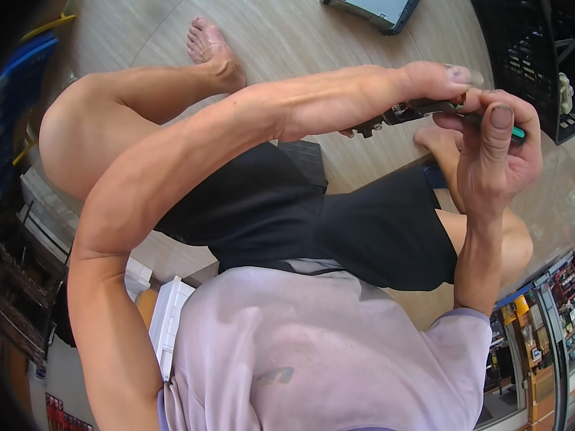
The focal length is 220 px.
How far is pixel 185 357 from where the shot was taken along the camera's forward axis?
0.14m

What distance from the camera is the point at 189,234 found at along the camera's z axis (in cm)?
30.6

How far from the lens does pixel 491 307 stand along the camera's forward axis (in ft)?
0.69

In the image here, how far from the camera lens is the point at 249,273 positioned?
28.9 cm

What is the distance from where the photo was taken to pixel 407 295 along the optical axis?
1352 millimetres

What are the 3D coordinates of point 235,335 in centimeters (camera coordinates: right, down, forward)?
(-4.5, 10.0, 16.1)

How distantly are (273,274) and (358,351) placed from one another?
6.28 inches

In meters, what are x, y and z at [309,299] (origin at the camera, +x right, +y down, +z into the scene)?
(0.031, 0.123, 0.304)

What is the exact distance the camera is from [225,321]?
177mm

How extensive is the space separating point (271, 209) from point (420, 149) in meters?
0.53

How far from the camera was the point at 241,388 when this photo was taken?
11.5 cm

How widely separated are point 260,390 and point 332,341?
10.5 cm

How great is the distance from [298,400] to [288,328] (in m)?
0.09

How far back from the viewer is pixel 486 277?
18.9 centimetres

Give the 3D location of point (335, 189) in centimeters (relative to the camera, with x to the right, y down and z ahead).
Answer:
(15.1, -8.2, 69.2)

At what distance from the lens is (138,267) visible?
1068 mm
